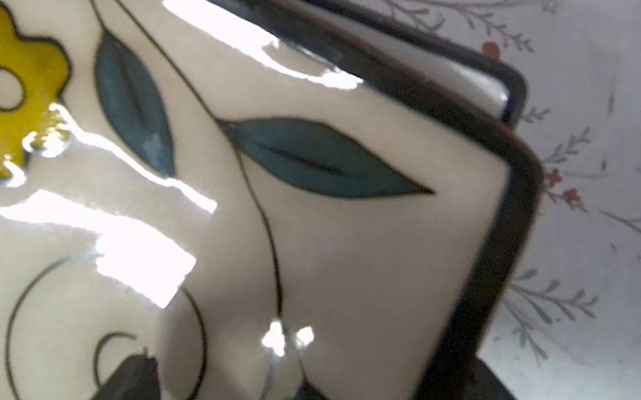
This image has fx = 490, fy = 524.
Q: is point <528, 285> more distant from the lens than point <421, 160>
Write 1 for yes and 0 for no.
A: 1
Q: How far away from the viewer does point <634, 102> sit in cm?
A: 12.5 centimeters
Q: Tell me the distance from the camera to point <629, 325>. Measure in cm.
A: 13.9 centimeters
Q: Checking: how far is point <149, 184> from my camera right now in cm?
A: 9.6 centimeters
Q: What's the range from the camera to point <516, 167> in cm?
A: 8.5 centimeters
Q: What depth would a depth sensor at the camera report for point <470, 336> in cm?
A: 9.4 centimeters
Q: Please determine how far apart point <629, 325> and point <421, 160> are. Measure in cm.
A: 9.1 centimeters
